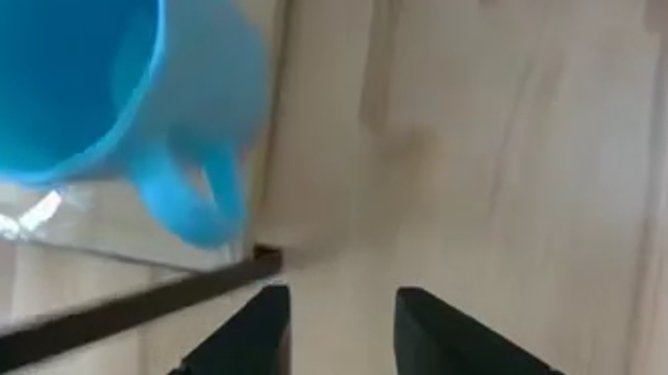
(1) Along the viewing direction, how far away is pixel (350,319)?
Solution: 29.2 centimeters
(2) Let me check the distance from pixel (519,214) to pixel (465,25).
Solution: 8.3 centimeters
(3) I need the actual distance from pixel (440,31) to pixel (596,242), not the on-screen one.
Solution: 10.8 centimeters
(4) Measure how far pixel (350,319) and pixel (612,146) are from each other.
Solution: 13.0 centimeters
